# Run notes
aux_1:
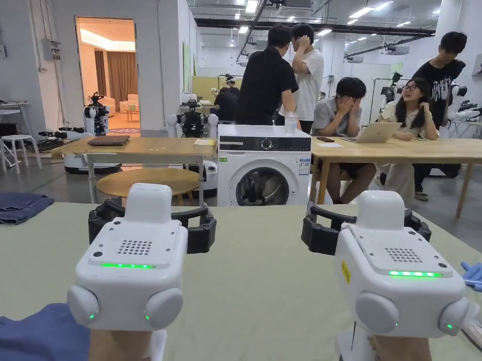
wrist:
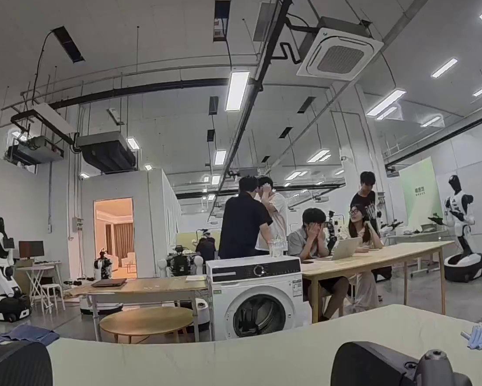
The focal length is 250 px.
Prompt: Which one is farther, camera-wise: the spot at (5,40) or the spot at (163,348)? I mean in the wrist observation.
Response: The spot at (5,40).

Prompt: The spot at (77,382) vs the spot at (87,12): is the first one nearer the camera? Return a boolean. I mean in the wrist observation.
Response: True

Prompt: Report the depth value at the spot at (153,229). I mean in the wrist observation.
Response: 20.1ft.

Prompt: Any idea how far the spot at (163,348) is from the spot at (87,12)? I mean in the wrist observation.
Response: 17.7ft.

